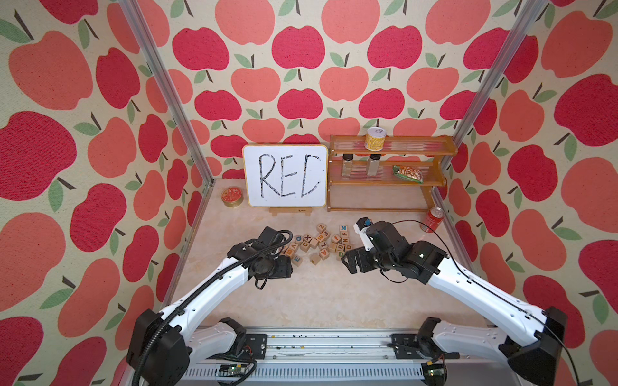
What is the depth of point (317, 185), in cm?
101.1
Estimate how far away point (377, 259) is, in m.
0.616
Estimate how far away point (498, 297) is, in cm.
43.7
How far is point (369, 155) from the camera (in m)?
0.972
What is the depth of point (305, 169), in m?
0.983
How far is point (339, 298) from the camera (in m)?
0.852
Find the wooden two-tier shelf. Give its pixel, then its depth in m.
(405, 175), 0.972 m
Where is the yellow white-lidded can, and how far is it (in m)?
(373, 143), 0.903 m
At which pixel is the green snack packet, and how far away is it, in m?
(414, 174), 0.962 m
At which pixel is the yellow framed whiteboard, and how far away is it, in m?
(278, 175), 0.993 m
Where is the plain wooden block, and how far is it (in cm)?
(316, 257), 94.1 cm
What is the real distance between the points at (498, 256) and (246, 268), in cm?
86.2
